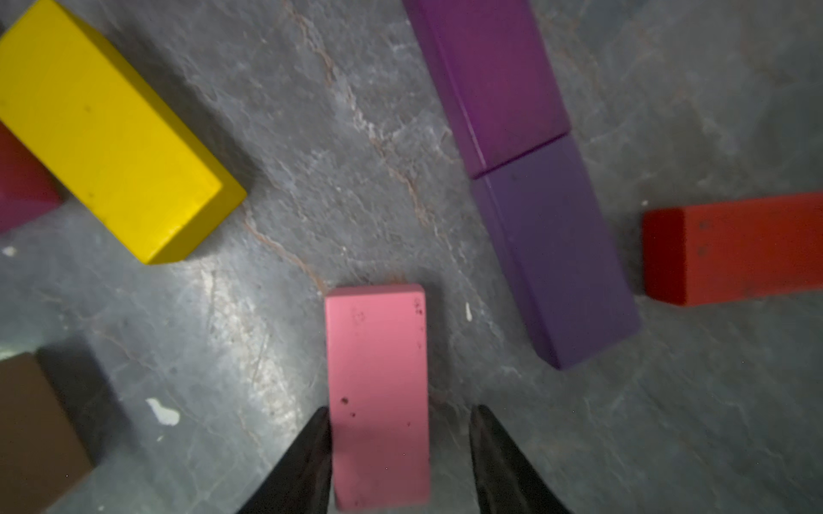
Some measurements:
To bring the jaws onto the purple block located at (478, 38) vertically in the wrist view, the gripper should travel 10 cm up.
Depth-wise, along the approach, the purple block located at (478, 38) lies in front of the fingers by 3 cm.
The side of the gripper that the purple block located at (478, 38) is on is the right.
